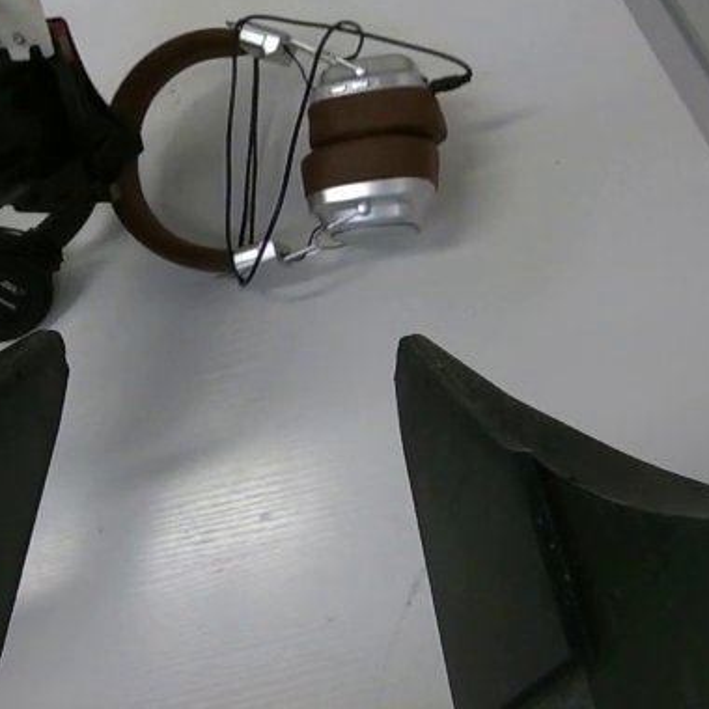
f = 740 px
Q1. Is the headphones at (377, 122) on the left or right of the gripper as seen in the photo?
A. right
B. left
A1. A

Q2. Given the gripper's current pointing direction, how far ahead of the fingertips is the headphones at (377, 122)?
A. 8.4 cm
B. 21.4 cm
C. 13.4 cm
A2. B

